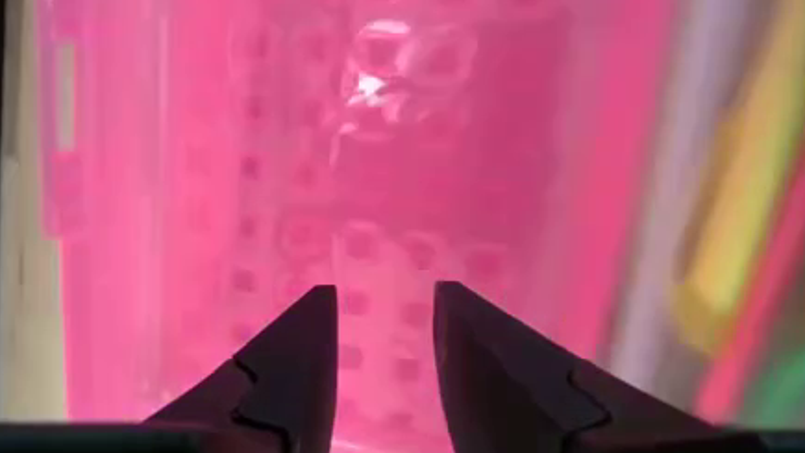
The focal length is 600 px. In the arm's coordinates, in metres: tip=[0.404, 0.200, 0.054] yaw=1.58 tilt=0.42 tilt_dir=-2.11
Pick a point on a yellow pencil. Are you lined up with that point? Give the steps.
Yellow pencil: at (783, 80)
Where the gripper would land: (447, 254)
Gap right in the picture ≈ 0.072 m
Gap up in the picture ≈ 0.044 m
Picture right, in the arm's axes = (cos(yaw), sin(yaw)) = (cos(1.58), sin(1.58)) = (-0.009, 1.000)
Picture up, in the arm's axes = (-sin(yaw), cos(yaw)) = (-1.000, -0.009)
Move = gap right × picture right + gap up × picture up = 0.072 × (-0.009, 1.000) + 0.044 × (-1.000, -0.009) = (-0.045, 0.072) m
Target = tip + move = (0.404, 0.200) + (-0.045, 0.072) = (0.359, 0.272) m
Length of the move = √((-0.045)² + 0.072²) = 0.085 m
Lined up (within 0.02 m)? 0.085 ≥ 0.02, so no
